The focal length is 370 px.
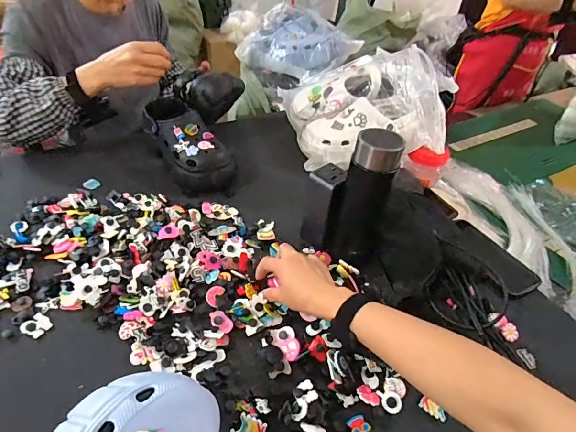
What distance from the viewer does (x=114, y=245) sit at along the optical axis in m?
0.544

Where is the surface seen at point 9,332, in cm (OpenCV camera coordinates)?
(-34.3, 14.3, 44.3)

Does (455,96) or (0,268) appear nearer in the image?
(0,268)

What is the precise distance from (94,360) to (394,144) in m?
0.449

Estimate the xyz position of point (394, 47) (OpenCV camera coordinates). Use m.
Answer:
(0.654, -1.034, 2.397)

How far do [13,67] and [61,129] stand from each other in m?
0.156

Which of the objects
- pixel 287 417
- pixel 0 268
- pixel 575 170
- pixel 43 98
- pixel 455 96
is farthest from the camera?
pixel 455 96

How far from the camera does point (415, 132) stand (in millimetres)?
806

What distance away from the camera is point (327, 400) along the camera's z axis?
1.331 feet

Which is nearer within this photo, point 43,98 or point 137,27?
point 43,98

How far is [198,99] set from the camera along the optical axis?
767 millimetres

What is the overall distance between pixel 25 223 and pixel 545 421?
69.1cm

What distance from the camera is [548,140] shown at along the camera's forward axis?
1.275m

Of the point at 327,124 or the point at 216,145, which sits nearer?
the point at 216,145

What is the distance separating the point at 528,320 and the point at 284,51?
0.917m

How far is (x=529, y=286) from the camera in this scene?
0.569 m

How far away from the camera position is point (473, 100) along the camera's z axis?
1.368 metres

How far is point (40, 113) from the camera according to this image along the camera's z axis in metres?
0.663

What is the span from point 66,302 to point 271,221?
1.087 feet

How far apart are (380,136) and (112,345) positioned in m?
0.422

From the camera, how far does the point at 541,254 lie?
2.582 feet

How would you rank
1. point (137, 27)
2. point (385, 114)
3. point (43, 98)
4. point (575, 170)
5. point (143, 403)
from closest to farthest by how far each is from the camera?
point (143, 403) < point (43, 98) < point (385, 114) < point (137, 27) < point (575, 170)

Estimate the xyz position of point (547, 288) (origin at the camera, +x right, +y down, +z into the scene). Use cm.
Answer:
(48.9, 13.9, 71.7)
